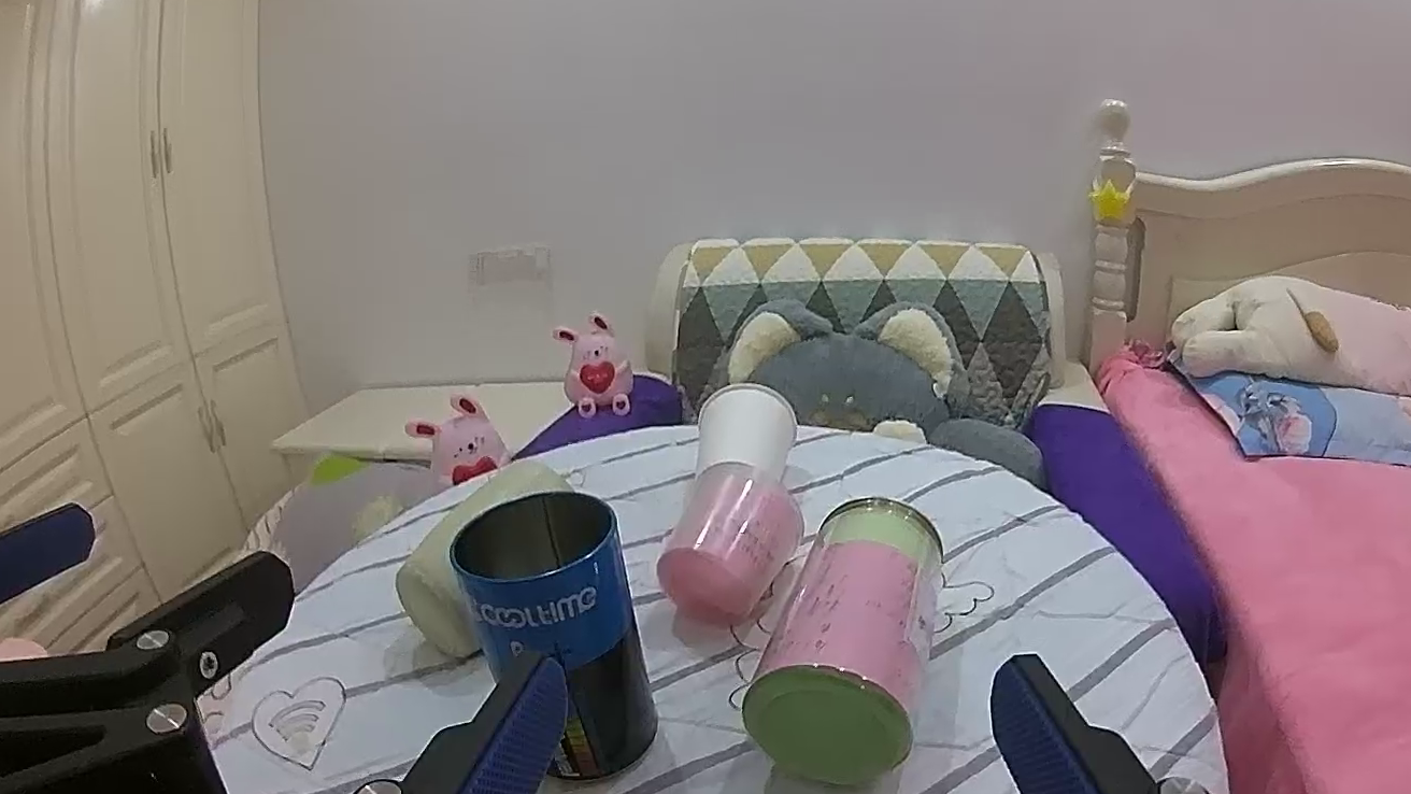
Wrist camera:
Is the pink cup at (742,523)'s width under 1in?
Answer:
No
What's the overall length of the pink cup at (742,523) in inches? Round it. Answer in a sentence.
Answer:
The length of the pink cup at (742,523) is about 3in.
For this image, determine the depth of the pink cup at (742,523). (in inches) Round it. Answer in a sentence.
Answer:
Measured from the camera, the pink cup at (742,523) is 14in away.
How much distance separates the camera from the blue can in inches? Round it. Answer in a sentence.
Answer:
In camera coordinates, the blue can has a depth of 8in.
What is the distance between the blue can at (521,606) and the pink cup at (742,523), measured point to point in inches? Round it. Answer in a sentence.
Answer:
A straight line from the blue can at (521,606) to the pink cup at (742,523) would be 6in long.
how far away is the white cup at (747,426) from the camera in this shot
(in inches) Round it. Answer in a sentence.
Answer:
The distance from the camera to the white cup at (747,426) is 18in.
